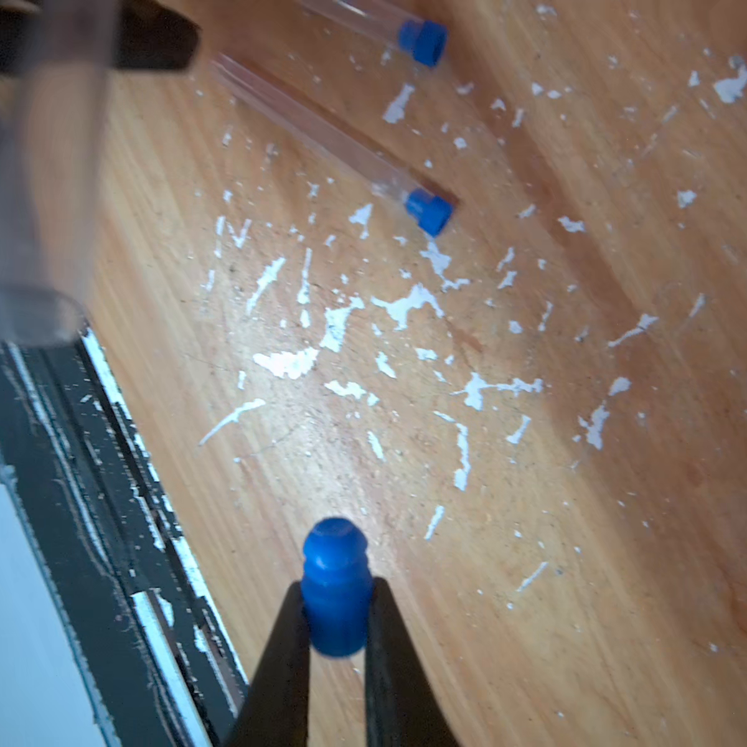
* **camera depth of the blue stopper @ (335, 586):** 84 mm.
